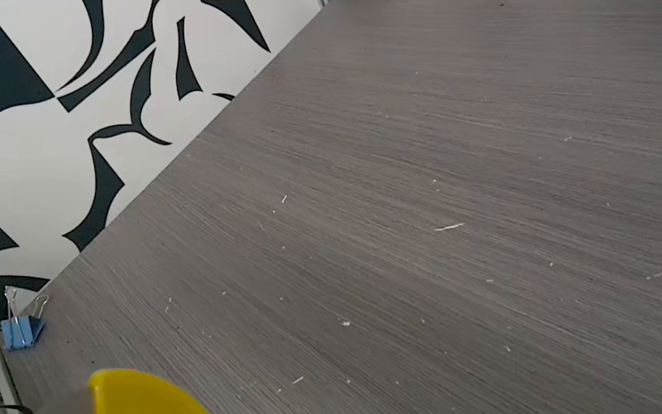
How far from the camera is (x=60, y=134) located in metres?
0.669

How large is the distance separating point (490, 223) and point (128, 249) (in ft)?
1.391

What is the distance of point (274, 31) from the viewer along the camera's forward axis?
34.37 inches

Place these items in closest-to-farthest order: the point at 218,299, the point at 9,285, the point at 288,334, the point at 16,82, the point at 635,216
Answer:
the point at 635,216 < the point at 288,334 < the point at 218,299 < the point at 16,82 < the point at 9,285

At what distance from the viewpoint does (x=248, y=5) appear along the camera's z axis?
82.4 centimetres

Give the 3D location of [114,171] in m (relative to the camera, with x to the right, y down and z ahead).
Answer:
(-0.332, -0.049, 0.738)

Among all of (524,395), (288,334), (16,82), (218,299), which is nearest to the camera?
(524,395)

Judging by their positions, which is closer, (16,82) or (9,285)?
(16,82)

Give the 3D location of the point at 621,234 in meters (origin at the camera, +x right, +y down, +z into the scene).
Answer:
(0.199, 0.017, 0.400)

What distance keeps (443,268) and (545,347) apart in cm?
9.2

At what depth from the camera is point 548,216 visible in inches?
17.01

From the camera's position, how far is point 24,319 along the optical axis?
576 millimetres

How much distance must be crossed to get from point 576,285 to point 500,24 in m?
0.349

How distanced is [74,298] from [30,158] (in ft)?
0.653

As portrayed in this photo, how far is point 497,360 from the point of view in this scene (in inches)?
14.60

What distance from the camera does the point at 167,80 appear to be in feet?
2.492

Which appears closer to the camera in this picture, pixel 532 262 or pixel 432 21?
pixel 532 262

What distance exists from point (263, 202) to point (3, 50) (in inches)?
15.04

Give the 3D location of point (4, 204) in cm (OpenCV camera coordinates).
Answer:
(-44.5, -0.2, 64.2)

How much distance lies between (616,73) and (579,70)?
0.032 metres

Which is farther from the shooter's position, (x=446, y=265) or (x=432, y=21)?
(x=432, y=21)

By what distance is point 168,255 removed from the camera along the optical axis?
0.580 meters

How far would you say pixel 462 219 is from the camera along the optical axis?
45.9cm
